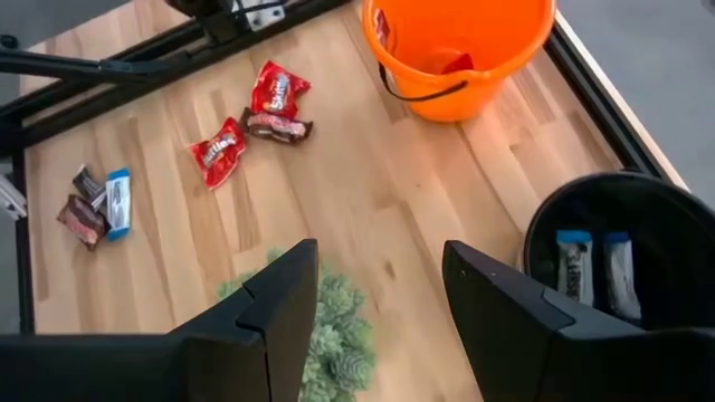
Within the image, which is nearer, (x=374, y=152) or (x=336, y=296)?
(x=336, y=296)

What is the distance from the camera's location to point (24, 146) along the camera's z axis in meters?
0.542

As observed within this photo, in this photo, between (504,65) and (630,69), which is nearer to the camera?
(504,65)

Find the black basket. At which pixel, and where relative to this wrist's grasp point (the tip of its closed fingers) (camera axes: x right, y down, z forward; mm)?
[677,259], offset (262, 34, 195)

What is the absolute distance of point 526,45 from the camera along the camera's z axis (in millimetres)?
306

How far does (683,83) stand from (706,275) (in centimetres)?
135.6

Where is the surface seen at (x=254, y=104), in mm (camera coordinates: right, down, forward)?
(-129, -119, 462)

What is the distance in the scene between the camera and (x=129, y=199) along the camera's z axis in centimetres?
48.2

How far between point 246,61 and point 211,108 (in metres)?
0.084

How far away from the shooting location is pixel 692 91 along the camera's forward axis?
47.87 inches

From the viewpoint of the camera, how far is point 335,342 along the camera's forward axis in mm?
270

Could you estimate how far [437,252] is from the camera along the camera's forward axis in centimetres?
39.9

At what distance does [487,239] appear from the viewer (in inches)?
15.50

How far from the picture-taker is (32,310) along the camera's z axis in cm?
46.5

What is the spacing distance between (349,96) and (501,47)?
0.618 ft

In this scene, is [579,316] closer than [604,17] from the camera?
Yes

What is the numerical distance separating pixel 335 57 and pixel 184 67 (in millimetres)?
219

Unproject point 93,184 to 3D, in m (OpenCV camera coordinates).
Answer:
(-0.358, -0.018, 0.491)
